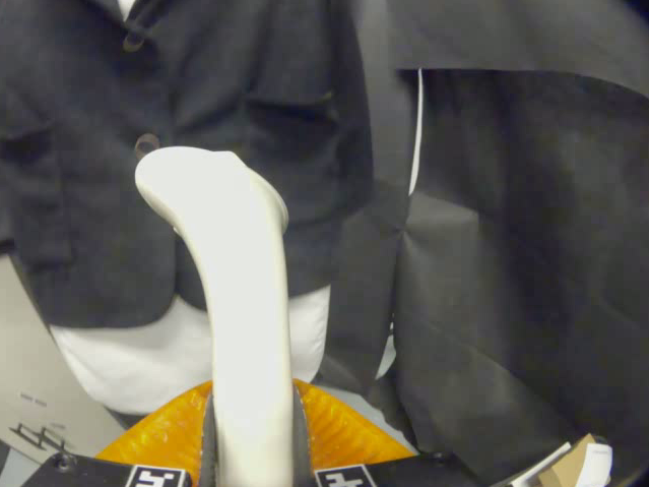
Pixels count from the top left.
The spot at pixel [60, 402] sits 15.3 inches from the camera.
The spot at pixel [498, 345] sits 30.6 inches from the camera.
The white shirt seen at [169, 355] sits 12.6 inches from the camera.
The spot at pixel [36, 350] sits 12.2 inches from the camera.
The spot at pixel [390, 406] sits 52.7 inches from the camera.
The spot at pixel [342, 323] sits 45.4 inches from the camera.
